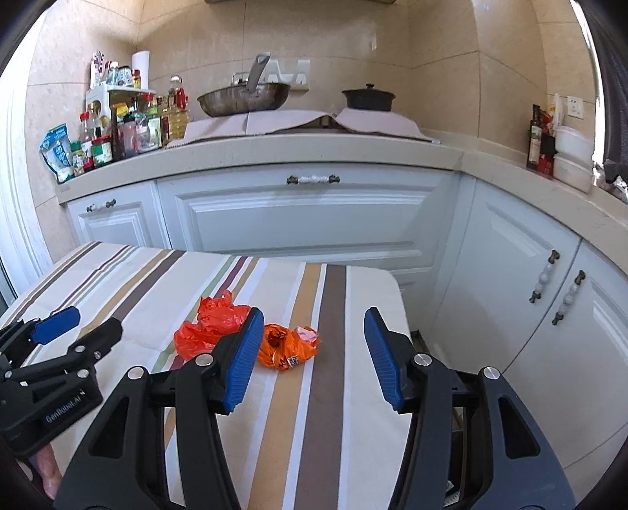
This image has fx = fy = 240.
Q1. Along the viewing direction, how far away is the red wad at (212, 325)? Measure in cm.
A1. 20.1 cm

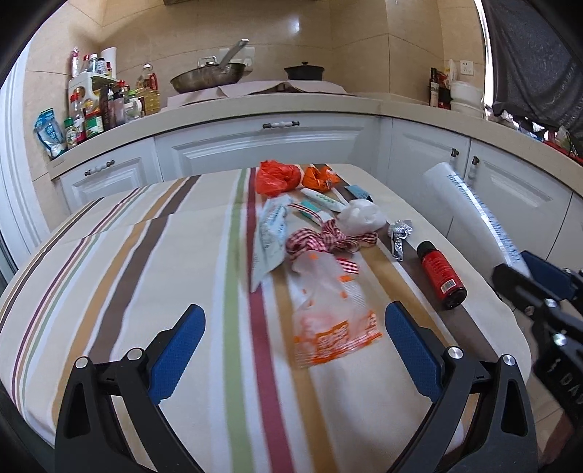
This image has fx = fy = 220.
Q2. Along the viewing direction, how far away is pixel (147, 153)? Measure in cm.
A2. 51.1 cm

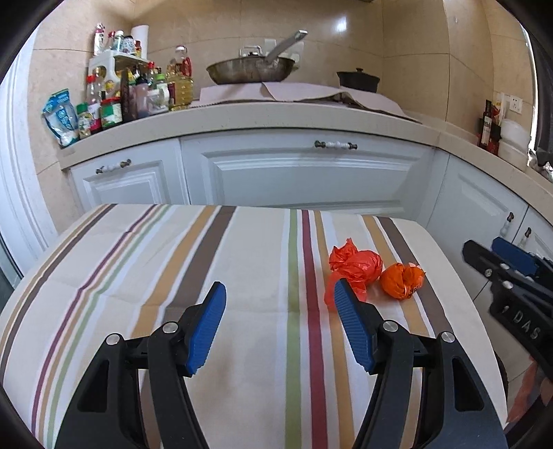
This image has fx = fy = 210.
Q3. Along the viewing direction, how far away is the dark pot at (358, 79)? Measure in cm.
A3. 61.9 cm

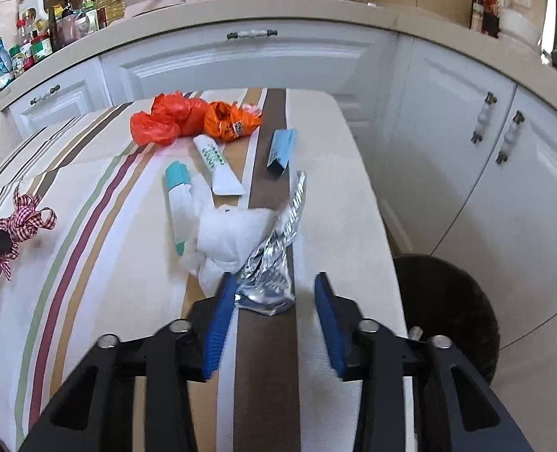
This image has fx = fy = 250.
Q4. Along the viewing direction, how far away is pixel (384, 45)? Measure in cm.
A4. 51.2 cm

